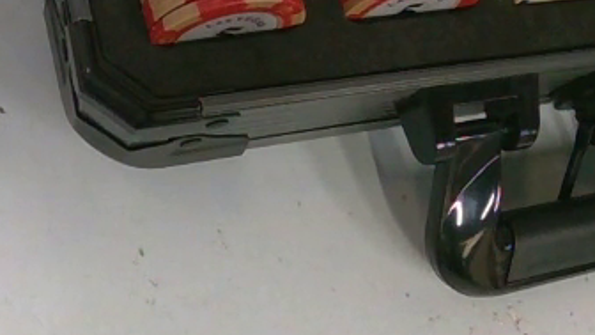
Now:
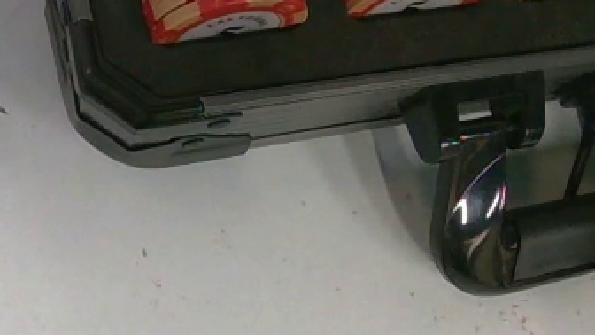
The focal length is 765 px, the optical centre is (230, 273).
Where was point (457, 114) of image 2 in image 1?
[453, 116]
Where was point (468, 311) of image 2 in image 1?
[463, 311]
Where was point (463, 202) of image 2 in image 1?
[458, 204]
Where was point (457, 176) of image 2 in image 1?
[453, 177]
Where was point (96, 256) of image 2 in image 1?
[93, 255]
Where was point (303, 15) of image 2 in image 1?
[301, 16]
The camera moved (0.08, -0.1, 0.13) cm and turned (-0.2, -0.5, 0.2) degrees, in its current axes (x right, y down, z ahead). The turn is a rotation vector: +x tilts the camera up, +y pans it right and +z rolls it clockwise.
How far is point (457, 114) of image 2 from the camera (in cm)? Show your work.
Match in image 1: (453, 116)
Lens distortion: small
With the camera's turn undone = (453, 116) rotated by (0.2, 0.5, -0.2) degrees = (460, 112)
Disparity in x = 460 − 457 = 3 px, too small to triangulate
Estimated depth ≈ 20.2 cm
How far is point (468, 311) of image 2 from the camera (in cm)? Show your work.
Match in image 1: (463, 311)
Lens distortion: small
With the camera's turn undone = (463, 311) rotated by (0.2, 0.5, -0.2) degrees = (470, 308)
Disparity in y = 308 − 311 = -3 px, too small to triangulate
Estimated depth ≈ 25.0 cm
